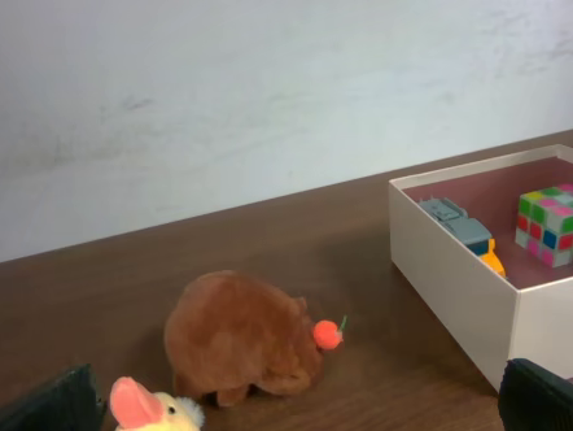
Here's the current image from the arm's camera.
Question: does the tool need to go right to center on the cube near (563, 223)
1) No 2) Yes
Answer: 2

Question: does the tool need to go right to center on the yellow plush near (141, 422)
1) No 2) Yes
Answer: 1

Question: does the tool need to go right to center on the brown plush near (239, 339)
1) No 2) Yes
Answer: 1

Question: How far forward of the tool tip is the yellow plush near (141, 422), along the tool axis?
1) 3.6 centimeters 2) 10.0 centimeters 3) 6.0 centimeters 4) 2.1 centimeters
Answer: 2

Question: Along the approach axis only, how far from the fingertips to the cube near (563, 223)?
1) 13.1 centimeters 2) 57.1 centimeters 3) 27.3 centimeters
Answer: 3

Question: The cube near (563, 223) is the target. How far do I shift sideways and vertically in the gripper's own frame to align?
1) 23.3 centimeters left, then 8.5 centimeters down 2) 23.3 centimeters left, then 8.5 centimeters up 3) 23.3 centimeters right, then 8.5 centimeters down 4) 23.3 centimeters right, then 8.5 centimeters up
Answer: 3

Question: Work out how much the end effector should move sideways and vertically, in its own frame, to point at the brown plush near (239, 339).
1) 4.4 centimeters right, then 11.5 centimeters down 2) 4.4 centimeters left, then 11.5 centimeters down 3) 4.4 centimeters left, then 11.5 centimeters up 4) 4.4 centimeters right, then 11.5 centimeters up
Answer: 2

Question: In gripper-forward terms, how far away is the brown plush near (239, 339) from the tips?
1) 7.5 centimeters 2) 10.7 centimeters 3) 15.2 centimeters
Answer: 3

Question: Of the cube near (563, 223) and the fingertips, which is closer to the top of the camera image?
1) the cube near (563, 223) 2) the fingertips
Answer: 1

